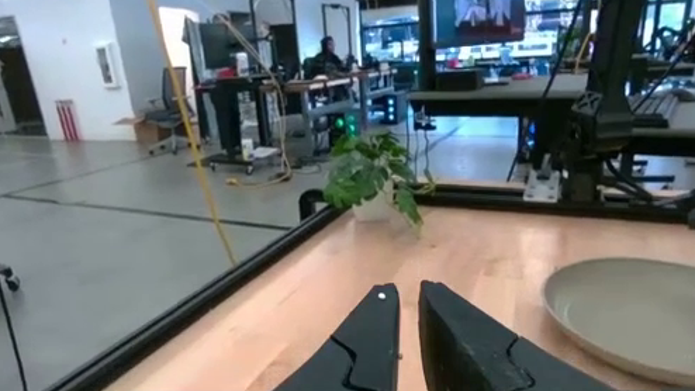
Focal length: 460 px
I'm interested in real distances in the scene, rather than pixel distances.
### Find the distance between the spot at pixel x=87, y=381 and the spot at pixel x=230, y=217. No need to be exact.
~10 ft

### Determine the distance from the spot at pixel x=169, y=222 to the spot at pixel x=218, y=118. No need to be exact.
~5 ft

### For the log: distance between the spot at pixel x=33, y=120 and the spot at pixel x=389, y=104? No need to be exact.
~15 ft

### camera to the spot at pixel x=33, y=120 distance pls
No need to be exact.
~19 ft

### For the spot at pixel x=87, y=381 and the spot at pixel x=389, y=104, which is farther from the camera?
the spot at pixel x=389, y=104

